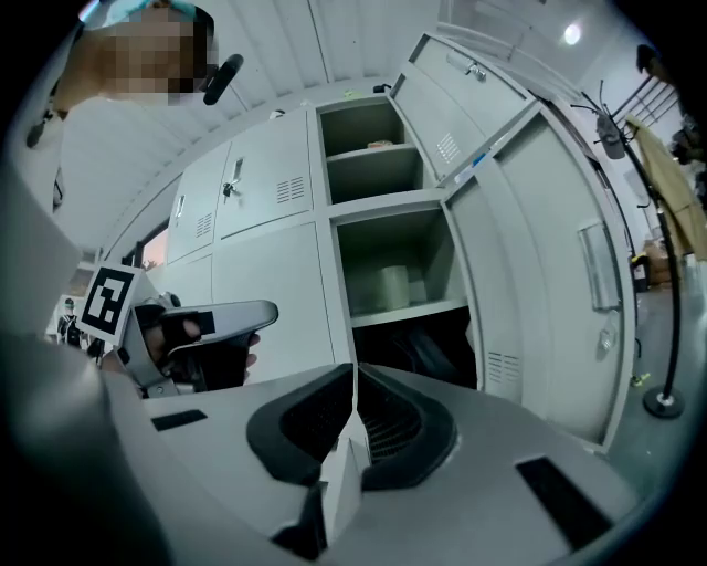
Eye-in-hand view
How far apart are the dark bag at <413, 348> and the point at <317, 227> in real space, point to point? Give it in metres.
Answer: 0.317m.
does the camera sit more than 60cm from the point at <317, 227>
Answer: No.
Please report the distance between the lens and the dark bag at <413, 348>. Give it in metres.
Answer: 0.318m.
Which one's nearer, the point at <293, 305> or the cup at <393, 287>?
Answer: The point at <293, 305>.
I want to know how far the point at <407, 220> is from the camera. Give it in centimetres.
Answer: 44.3cm.
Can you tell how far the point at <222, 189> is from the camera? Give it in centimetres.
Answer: 38.0cm.
